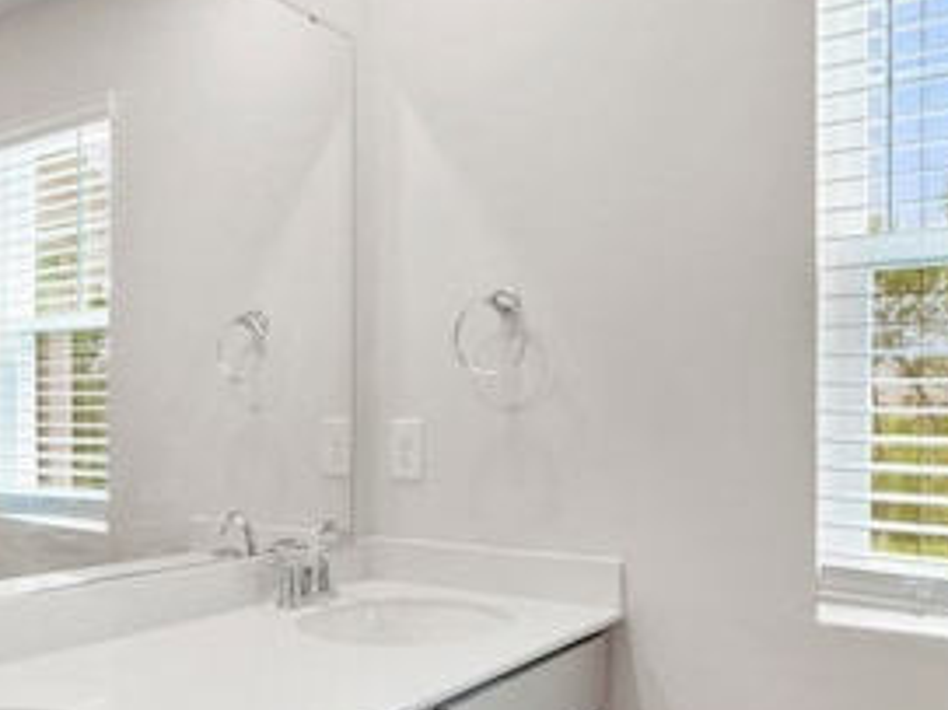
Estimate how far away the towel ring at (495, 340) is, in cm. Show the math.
Opposite edges: (492, 289), (492, 379)
True span ≈ 17.8 cm
Apparent span = 379 - 289 = 90 px
Focal length ≈ 1010 px
Distance from the camera = focal length · true span / apparent span = 1010 · 17.8 / 90 = 199.8 cm
